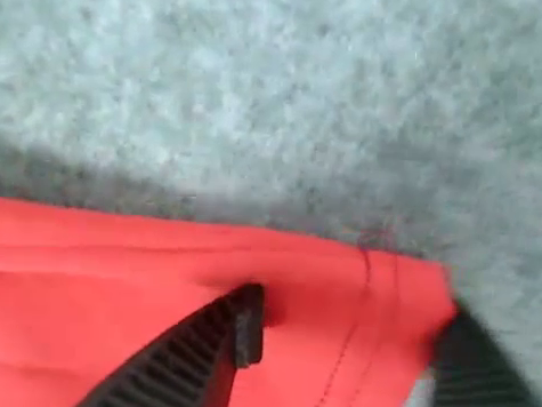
Query: What depth does the camera see point <281, 217> at (inches)? Number only.
Result: 4.2
Query: Can you tell how far point <169, 400> is from the camera (inches)? Number only.
Result: 3.6
Query: does the camera sit more than 2.9 in from point <512, 270>
Result: yes
